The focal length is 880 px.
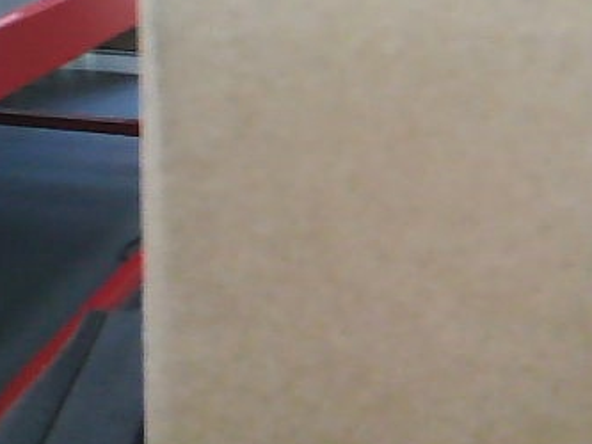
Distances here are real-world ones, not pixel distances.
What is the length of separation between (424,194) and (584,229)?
0.015 m

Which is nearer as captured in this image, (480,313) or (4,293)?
(480,313)

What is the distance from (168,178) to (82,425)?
2.5 centimetres

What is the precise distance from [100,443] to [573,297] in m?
0.045

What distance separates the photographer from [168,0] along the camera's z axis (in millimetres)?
75

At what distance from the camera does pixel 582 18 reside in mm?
73

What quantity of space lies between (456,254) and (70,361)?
4.3 centimetres

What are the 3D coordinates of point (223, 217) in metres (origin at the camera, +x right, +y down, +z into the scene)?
(-0.006, 0.000, 0.079)

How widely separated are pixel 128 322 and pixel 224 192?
0.031 meters

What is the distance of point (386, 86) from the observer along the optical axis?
0.246ft

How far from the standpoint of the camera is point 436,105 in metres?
0.075

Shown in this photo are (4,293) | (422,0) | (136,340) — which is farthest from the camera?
(4,293)

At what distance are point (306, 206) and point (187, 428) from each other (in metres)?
0.023

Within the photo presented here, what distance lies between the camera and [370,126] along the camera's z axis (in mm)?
76

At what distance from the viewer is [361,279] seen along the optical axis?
0.079 metres

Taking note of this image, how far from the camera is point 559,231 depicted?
78mm

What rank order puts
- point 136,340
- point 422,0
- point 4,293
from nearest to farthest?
point 422,0, point 136,340, point 4,293

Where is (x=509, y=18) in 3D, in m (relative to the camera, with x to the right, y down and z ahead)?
(0.018, -0.017, 0.073)

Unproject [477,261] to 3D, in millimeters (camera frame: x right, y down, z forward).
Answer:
(16, 4, 78)

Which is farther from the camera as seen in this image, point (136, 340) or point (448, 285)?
point (136, 340)

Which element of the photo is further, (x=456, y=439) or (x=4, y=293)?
(x=4, y=293)

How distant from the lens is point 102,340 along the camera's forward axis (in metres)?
0.100

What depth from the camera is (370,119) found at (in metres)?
0.076
